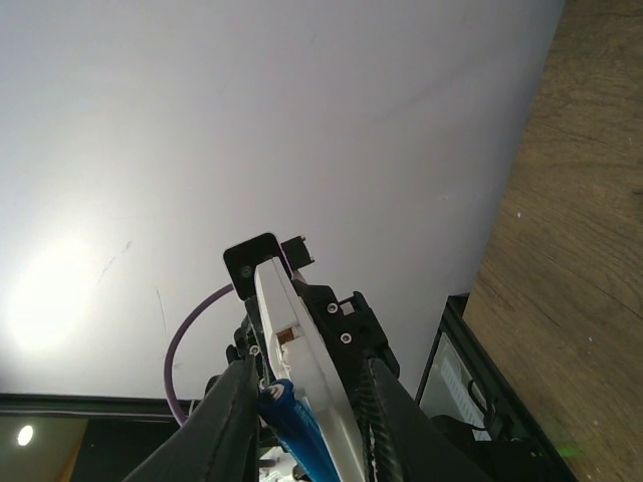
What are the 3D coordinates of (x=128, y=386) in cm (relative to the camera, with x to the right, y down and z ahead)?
(-38.2, 29.0, 77.5)

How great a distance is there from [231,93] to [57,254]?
39.6cm

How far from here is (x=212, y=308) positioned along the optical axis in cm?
70.6

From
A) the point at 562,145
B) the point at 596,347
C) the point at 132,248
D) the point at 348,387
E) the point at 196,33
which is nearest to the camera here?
the point at 348,387

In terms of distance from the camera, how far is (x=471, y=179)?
0.63 m

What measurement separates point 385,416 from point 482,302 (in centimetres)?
58.8

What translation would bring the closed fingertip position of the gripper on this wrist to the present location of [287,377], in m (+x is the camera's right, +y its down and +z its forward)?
(-0.010, 0.002, 0.009)

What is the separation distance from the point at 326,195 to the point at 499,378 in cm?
36.7

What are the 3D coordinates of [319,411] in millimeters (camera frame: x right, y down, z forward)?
(0, 39, 89)

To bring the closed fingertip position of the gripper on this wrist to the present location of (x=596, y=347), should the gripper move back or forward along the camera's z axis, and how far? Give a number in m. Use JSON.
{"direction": "forward", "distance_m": 0.292}

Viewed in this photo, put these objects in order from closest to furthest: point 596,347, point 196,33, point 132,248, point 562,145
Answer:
point 596,347, point 562,145, point 196,33, point 132,248

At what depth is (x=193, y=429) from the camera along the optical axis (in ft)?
0.20

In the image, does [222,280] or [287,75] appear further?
[222,280]

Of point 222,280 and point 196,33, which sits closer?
point 196,33

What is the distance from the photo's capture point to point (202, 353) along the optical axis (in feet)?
2.46

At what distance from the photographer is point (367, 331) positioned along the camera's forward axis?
26.0 centimetres

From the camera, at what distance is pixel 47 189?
0.60 m

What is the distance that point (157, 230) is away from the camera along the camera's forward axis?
635 millimetres

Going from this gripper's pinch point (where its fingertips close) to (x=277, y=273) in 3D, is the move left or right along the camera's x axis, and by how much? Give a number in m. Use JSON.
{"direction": "left", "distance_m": 0.021}

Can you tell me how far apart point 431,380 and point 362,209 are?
371mm

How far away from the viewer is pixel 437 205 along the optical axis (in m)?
0.65

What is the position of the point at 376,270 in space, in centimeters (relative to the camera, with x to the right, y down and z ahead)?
(10.0, 5.2, 69.3)

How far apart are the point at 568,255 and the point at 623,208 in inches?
3.16

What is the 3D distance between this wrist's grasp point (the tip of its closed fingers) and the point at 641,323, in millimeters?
379

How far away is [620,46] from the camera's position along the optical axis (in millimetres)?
389

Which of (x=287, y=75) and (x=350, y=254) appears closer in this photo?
(x=287, y=75)

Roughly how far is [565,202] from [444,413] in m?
0.43
